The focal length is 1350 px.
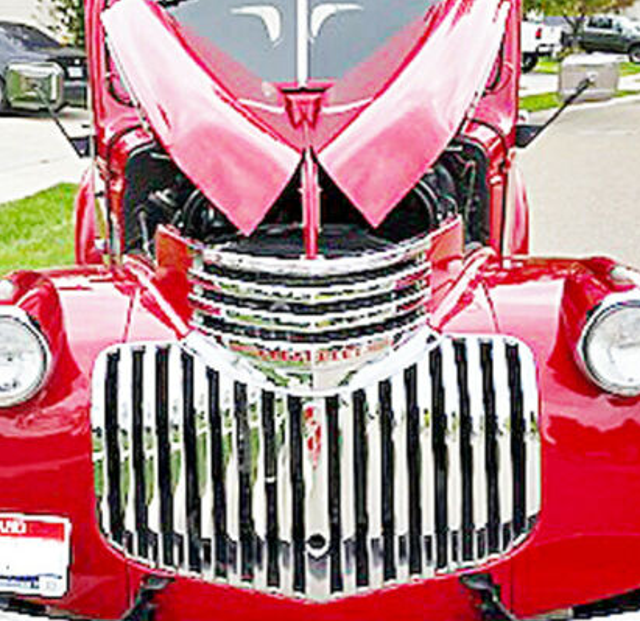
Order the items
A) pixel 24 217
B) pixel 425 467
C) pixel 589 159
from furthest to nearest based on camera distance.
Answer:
1. pixel 589 159
2. pixel 24 217
3. pixel 425 467

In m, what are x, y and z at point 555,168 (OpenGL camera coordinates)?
(2.69, 1.62, -15.49)

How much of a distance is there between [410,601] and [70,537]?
2.50 feet

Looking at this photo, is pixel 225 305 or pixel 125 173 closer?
pixel 225 305

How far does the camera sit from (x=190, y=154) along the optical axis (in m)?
3.45

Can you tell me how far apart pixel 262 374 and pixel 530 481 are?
0.63m

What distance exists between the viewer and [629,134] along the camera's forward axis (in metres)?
20.0

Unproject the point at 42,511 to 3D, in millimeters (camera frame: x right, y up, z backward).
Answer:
(-613, -444, -2999)

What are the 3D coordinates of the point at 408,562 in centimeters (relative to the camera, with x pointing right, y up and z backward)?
(19, -55, -295)

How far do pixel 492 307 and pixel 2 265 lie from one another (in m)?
5.91

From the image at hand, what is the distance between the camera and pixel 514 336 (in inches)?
122

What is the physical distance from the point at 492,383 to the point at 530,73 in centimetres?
3116

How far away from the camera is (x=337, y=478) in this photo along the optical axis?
289cm

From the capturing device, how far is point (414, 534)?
9.62ft

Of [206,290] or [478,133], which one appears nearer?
[206,290]

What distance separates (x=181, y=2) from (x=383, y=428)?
6.76 ft

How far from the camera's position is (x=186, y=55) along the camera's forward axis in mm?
3896

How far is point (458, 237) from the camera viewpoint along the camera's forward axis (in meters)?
3.67

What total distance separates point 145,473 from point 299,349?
1.40ft

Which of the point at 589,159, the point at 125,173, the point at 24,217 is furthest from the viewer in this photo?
the point at 589,159

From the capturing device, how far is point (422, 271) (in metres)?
3.25

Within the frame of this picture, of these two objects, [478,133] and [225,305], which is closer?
[225,305]

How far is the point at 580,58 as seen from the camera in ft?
16.1
